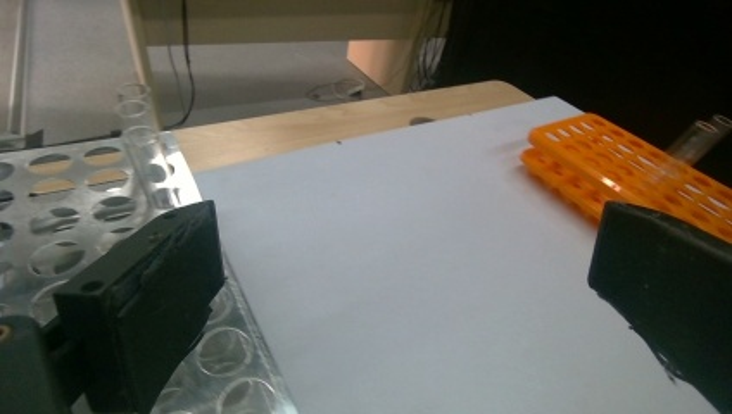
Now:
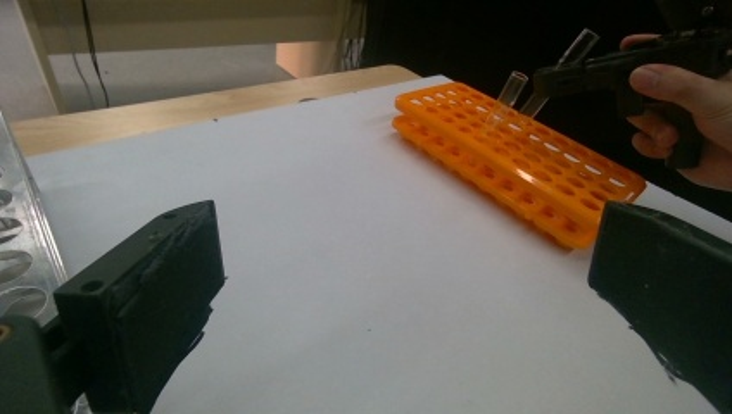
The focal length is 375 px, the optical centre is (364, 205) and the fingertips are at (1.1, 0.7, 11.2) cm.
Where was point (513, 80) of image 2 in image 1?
[698, 131]
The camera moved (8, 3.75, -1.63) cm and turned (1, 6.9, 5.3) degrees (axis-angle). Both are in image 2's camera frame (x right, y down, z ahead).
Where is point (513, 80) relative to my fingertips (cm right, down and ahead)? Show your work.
In image 1: (698, 131)
Lens distortion: small
With the camera's turn undone = (698, 131) rotated by (-1, -6.9, -5.3) degrees = (617, 118)
Shift in x = 617 - 513 = 104 px
Pixels from centre = 617 - 364 = 253 px
Depth = (focal length × move right - pixels from centre × move ahead) / shift = (375 × 8 - 253 × (-1.63)) / 104 = (3000 - (-412.39)) / 104 = 3412.39 / 104 = 32.8 cm
Right of the camera ≈ 13.2 cm
Down from the camera ≈ -11.1 cm
Offset = (right, down, depth) - fingertips = (13.2, -11.1, 32.8) - (1.1, 0.7, 11.2) = (12.1, -11.8, 21.6) cm
If I closed now, would that point be between the fingertips? no
